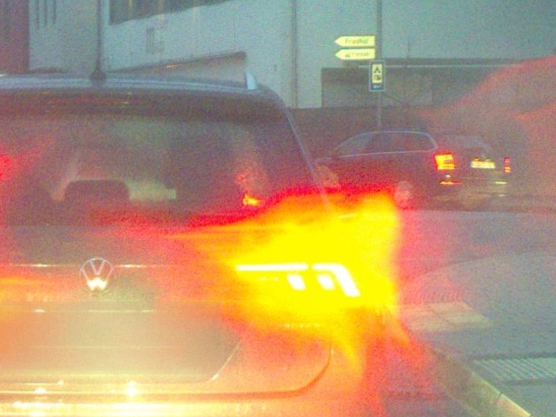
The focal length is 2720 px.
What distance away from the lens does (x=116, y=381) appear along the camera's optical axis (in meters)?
7.74

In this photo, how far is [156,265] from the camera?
777cm

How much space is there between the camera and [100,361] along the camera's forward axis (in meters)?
7.72

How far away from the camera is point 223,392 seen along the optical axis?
774 centimetres

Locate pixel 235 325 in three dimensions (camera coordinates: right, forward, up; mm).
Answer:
(-121, 7746, -330)

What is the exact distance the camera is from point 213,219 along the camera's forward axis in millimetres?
7766

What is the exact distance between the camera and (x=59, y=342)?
7722 millimetres

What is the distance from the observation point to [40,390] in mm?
7712

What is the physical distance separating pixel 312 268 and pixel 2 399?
0.96 meters

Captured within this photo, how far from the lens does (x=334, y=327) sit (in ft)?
25.6

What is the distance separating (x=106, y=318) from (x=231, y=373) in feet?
1.28

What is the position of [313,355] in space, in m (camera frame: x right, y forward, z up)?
(0.10, 7.79, -0.42)

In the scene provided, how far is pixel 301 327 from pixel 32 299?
76 centimetres

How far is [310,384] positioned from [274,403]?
11cm

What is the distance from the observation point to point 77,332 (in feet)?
25.4

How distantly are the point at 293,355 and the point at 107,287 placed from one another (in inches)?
22.1

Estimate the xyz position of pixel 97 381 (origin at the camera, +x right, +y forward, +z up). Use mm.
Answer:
(-515, 7748, -491)

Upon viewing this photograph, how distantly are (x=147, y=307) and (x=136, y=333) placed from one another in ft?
0.27
